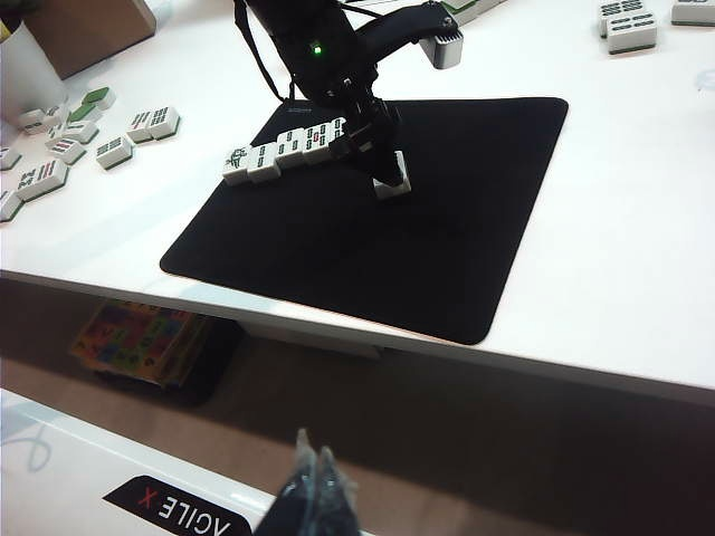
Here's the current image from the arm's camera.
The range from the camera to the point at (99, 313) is 5 ft.
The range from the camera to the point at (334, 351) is 4 ft.
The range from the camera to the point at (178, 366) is 4 ft.
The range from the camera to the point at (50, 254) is 2 ft.
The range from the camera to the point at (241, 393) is 4 ft.
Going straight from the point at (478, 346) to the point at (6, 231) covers 2 ft.
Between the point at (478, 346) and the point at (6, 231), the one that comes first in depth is the point at (478, 346).
